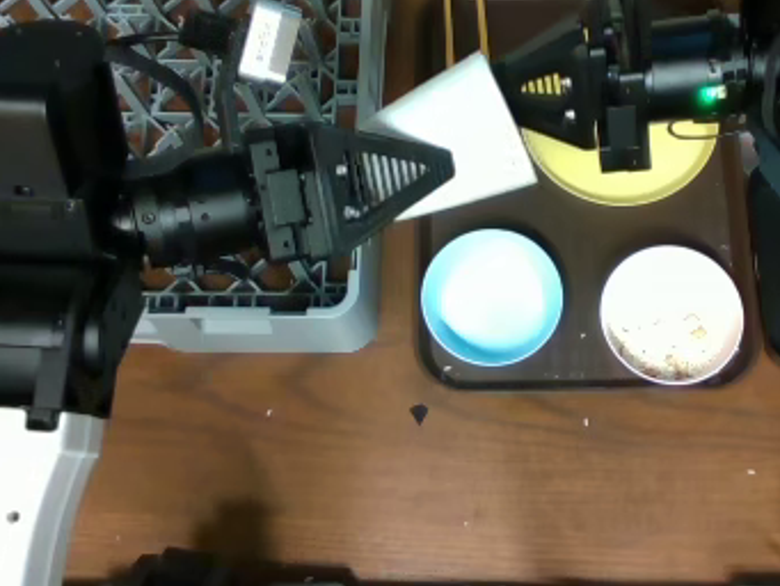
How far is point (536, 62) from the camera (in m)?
0.574
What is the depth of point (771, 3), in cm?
52.0
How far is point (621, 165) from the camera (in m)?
0.569
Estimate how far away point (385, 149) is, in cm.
51.3
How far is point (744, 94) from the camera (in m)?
0.561
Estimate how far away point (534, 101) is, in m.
0.605
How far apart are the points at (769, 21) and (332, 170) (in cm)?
23.2
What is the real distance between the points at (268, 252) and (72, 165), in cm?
9.6
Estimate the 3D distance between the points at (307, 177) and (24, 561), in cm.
20.0
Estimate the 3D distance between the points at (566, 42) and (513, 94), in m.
0.052
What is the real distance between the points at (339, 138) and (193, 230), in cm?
8.5
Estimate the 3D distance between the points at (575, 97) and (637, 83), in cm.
5.6
